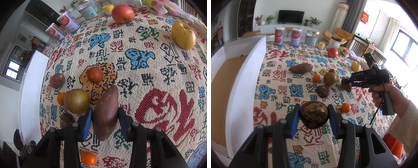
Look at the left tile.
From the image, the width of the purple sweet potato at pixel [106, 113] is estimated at 4 cm.
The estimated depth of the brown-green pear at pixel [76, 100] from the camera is 12 cm.
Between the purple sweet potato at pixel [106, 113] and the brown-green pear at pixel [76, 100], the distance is 5 cm.
